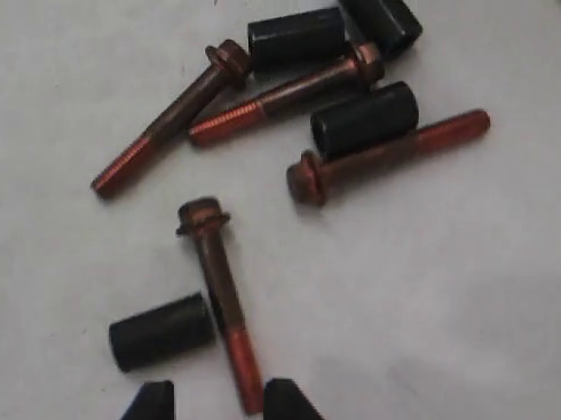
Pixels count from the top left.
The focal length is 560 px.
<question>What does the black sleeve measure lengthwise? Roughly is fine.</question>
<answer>4 cm</answer>
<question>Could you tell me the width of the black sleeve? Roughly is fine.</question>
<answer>2 cm</answer>
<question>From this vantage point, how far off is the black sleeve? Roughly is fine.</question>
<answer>19 cm</answer>
